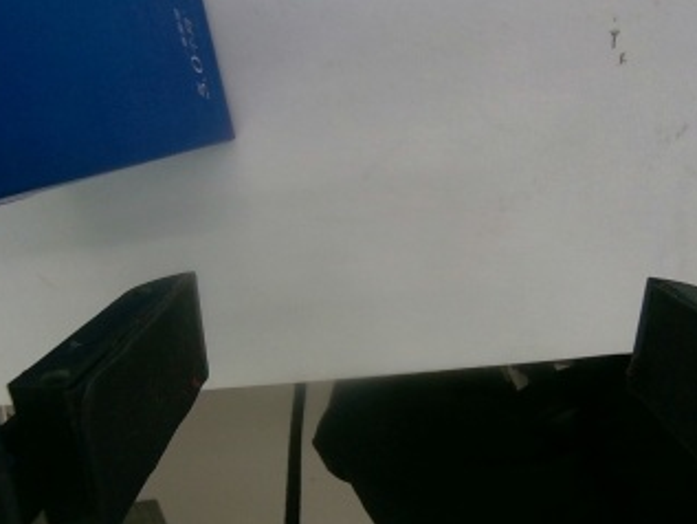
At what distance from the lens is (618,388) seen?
1.573 feet

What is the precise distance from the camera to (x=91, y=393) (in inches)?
2.42

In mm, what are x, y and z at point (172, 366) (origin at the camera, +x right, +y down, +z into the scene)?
(-31, 18, 85)

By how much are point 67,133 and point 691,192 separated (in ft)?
0.86

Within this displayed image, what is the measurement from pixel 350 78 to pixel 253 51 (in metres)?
0.05

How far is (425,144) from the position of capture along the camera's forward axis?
0.23 m

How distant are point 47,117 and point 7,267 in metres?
0.21

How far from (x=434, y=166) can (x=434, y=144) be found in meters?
0.01

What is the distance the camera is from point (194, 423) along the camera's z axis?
3.433 ft

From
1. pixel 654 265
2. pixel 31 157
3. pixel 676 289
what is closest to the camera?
pixel 676 289

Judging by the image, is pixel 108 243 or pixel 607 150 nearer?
pixel 607 150

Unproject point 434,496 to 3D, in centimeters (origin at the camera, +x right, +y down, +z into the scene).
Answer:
(6.8, 18.5, 37.3)

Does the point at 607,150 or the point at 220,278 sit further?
the point at 220,278

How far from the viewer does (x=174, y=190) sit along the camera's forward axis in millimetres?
250

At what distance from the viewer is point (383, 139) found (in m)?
0.23

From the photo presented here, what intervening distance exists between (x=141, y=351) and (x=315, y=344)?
20.2 centimetres

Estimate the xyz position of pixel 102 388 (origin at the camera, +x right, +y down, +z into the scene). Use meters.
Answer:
(-0.032, 0.017, 0.064)

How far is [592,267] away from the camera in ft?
0.80

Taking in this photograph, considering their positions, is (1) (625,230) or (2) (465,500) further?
(2) (465,500)

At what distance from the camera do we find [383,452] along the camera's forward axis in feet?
1.22

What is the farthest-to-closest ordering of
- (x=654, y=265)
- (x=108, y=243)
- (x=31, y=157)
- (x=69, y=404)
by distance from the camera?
1. (x=108, y=243)
2. (x=654, y=265)
3. (x=31, y=157)
4. (x=69, y=404)

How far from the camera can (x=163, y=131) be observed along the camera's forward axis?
0.17 metres

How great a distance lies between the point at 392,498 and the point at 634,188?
0.29 meters
